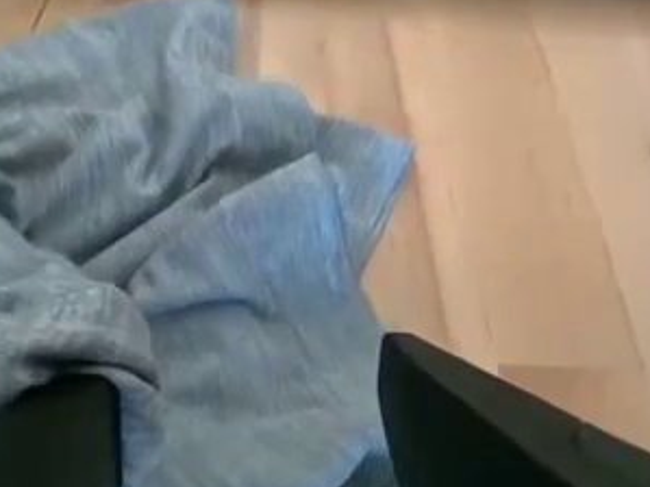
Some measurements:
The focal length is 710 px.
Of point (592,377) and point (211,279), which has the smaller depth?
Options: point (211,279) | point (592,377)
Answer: point (211,279)
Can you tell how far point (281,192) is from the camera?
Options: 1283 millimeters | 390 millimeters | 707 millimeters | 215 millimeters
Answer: 215 millimeters
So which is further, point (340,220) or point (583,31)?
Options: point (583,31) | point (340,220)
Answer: point (583,31)
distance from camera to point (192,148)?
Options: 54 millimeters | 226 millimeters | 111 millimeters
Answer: 226 millimeters
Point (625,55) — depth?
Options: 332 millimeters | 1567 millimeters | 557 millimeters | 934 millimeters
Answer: 332 millimeters
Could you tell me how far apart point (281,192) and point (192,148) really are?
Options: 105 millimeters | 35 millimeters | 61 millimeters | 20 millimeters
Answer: 35 millimeters
